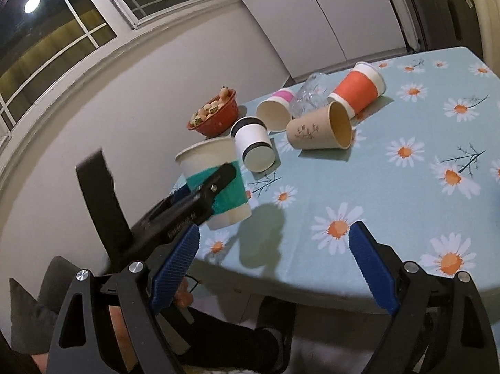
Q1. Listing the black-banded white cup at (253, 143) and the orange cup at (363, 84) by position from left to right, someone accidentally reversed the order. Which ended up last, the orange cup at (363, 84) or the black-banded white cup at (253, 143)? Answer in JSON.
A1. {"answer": "the black-banded white cup"}

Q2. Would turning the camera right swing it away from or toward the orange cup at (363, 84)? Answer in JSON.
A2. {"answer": "toward"}

